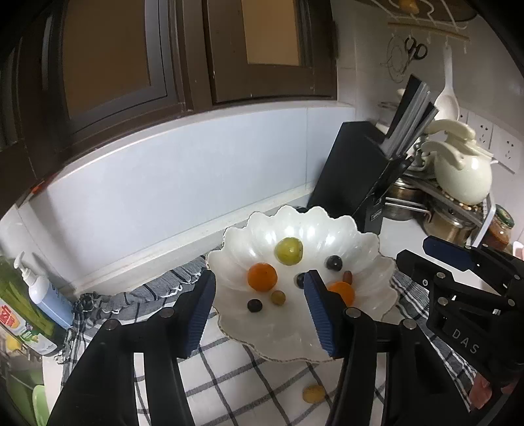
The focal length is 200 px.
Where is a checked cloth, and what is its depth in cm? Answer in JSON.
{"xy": [248, 380], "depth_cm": 20.7}
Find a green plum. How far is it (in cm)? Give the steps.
Position in the image: (288, 250)
Opposite edges: (273, 251), (303, 251)
Size in the image = 303 - 273 = 30 px
Actual size ≈ 5.0 cm
Depth = focal length × actual size / size in the image = 200 × 5.0 / 30 = 33.3 cm
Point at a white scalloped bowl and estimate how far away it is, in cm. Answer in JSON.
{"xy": [294, 339], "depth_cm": 24.4}
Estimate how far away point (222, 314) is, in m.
0.237
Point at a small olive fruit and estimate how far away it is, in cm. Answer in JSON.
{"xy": [278, 297], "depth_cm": 28.6}
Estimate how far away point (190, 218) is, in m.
0.361
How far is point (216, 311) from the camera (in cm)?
23.5
